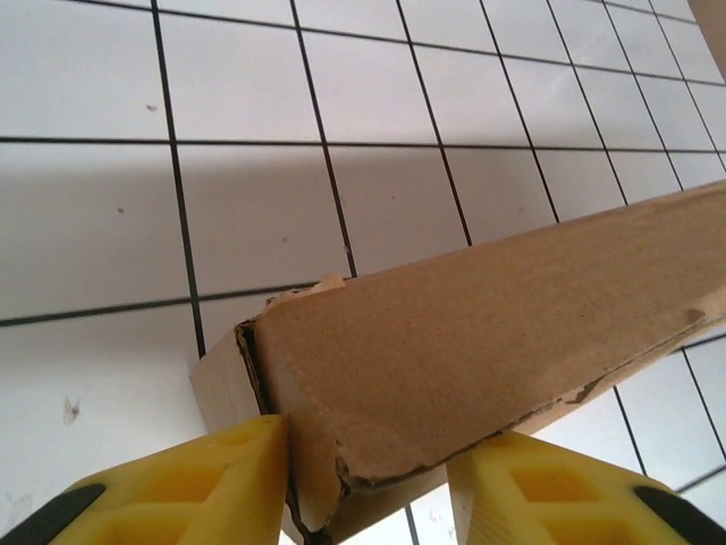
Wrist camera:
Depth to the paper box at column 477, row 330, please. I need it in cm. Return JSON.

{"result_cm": 9.6}

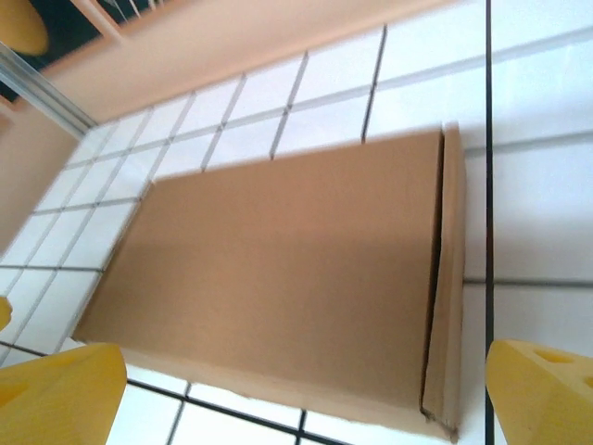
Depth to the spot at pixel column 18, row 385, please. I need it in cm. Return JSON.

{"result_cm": 7.1}

